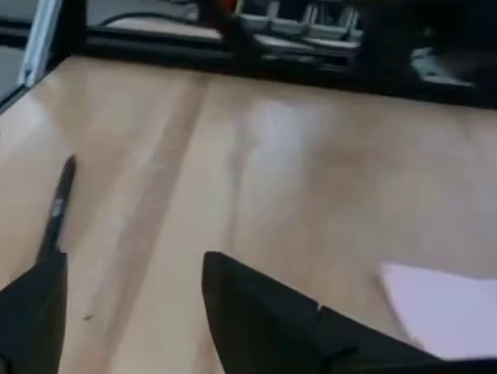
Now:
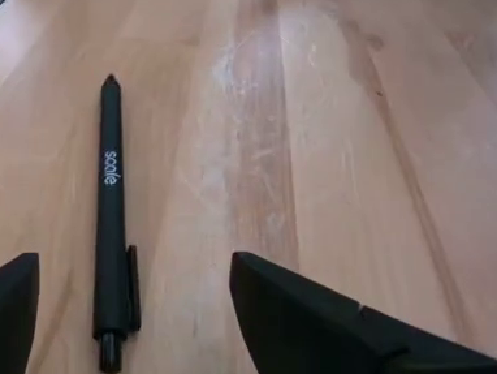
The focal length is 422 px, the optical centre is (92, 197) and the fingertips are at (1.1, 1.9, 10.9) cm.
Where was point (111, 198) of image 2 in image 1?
[52, 224]
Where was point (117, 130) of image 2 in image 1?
[67, 188]
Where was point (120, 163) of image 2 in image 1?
[64, 206]
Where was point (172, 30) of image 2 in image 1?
[124, 126]
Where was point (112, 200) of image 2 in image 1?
[53, 225]
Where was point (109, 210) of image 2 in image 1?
[50, 230]
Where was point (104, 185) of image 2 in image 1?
[51, 217]
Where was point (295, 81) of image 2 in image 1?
[189, 165]
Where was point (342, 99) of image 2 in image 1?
[213, 178]
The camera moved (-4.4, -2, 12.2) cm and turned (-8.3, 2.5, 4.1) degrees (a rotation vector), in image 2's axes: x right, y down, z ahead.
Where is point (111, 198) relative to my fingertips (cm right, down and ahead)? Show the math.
In image 1: (52, 224)
Lens distortion: small
Corrected for the turn = (52, 224) rotated by (8.3, -2.5, -4.1) degrees = (33, 166)
Disparity in x = 33 - 111 = -78 px
Pixels from centre = 33 - 92 = -59 px
Depth = (focal length * move right - pixels from centre * move ahead) / disparity = (422 * (-4.4) - (-59) * 12.2) / (-78) = (-1856.8 - (-719.8)) / (-78) = -1137 / (-78) = 14.6 cm
Right of the camera = (x - centre x) * depth / focal length = (111 - 92) * 14.6 / 422 = 0.7 cm
Down from the camera = (y - centre y) * depth / focal length = (198 - 197) * 14.6 / 422 = 0.0 cm
Offset = (right, down, depth) - fingertips = (0.7, 0.0, 14.6) - (1.1, 1.9, 10.9) = (-0.4, -1.9, 3.7) cm
Between the fingers? no
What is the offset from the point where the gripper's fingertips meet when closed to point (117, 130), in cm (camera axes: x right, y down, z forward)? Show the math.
In image 1: (67, 188)
Lens distortion: small
Corrected for the turn = (67, 188) rotated by (8.3, -2.5, -4.1) degrees = (45, 129)
Disparity in x = 45 - 117 = -72 px
Pixels from centre = 45 - 92 = -47 px
Depth = (focal length * move right - pixels from centre * move ahead) / disparity = (422 * (-4.4) - (-47) * 12.2) / (-72) = (-1856.8 - (-573.4)) / (-72) = -1283.4 / (-72) = 17.8 cm
Right of the camera = (x - centre x) * depth / focal length = (117 - 92) * 17.8 / 422 = 1.1 cm
Down from the camera = (y - centre y) * depth / focal length = (130 - 197) * 17.8 / 422 = -2.8 cm
Offset = (right, down, depth) - fingertips = (1.1, -2.8, 17.8) - (1.1, 1.9, 10.9) = (0.0, -4.7, 6.9) cm
Between the fingers? no
